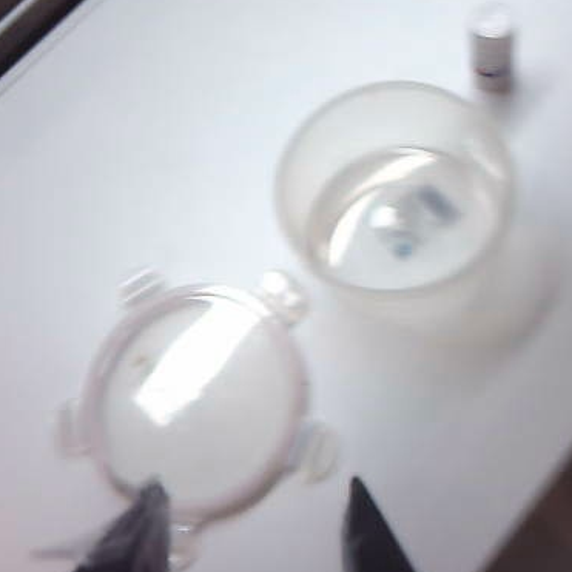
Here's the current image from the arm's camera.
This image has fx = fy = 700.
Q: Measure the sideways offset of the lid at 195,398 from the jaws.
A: Left 9 cm.
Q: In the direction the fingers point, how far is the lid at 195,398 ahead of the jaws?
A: 30 cm.
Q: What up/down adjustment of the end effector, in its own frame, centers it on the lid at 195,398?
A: Down 26 cm.
